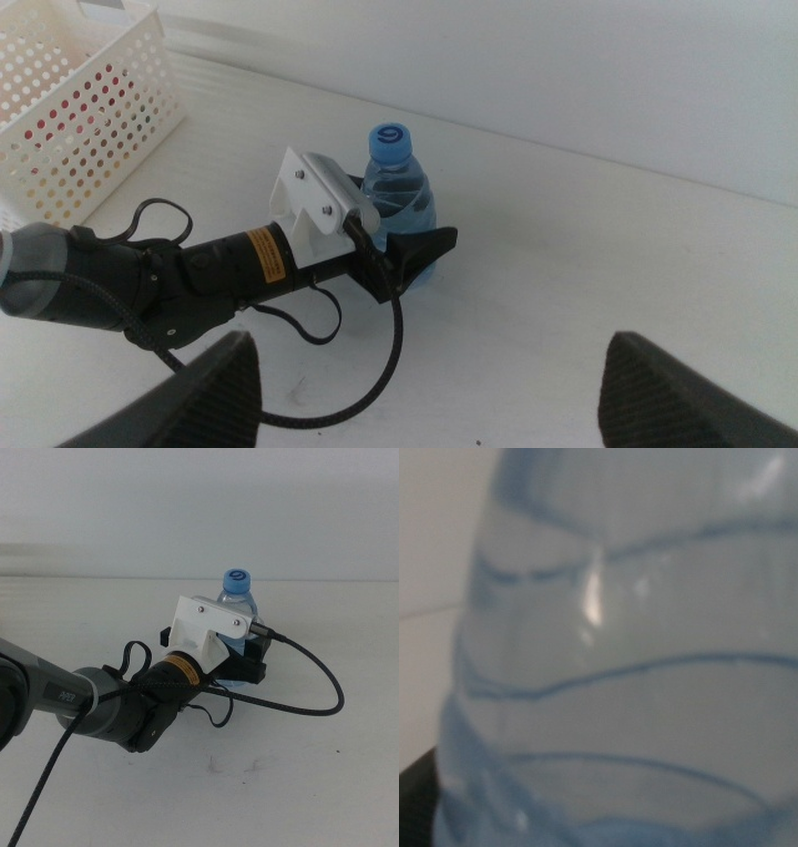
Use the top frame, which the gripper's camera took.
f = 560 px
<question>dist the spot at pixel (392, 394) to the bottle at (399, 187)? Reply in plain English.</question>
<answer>They're about 0.174 m apart.</answer>
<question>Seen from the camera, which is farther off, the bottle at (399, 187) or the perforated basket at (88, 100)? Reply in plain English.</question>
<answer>Looks like the perforated basket.</answer>
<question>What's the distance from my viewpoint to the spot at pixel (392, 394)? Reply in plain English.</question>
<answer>Maybe 0.466 m.</answer>
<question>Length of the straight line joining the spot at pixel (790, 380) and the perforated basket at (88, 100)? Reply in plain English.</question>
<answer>About 0.675 m apart.</answer>
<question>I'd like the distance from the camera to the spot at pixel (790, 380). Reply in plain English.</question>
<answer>Approximately 0.450 m.</answer>
